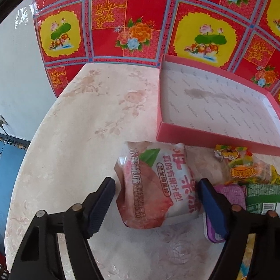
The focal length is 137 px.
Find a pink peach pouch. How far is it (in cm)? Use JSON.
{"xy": [154, 185], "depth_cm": 9.6}
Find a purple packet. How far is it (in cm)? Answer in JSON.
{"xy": [231, 192], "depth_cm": 11.3}
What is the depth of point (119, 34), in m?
0.185
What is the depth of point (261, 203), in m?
0.095
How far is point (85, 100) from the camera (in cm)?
16.9
